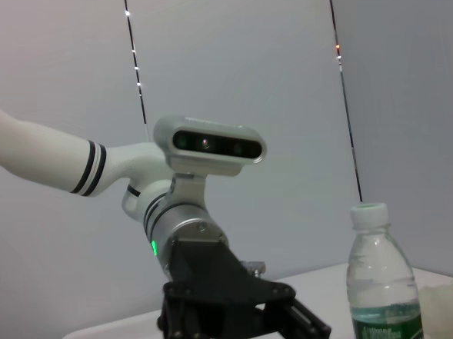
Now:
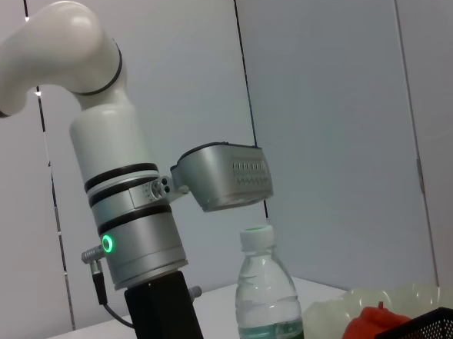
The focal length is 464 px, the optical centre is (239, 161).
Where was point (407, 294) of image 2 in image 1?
out of view
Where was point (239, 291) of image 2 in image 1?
[350, 270]
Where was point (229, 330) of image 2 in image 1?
[329, 312]
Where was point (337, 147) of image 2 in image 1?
[444, 124]
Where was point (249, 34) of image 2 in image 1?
[343, 9]
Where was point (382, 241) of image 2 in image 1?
out of view
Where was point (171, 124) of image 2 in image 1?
[264, 105]
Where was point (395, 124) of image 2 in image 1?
out of view
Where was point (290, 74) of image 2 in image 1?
[389, 49]
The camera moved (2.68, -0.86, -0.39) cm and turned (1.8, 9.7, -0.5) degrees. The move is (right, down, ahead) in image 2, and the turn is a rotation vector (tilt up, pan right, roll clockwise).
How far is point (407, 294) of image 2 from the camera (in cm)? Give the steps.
Same point in image 1: out of view, so can't triangulate
Estimated depth: about 58.8 cm
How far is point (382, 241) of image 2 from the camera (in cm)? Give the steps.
Same point in image 1: out of view, so can't triangulate
Estimated depth: about 71.8 cm
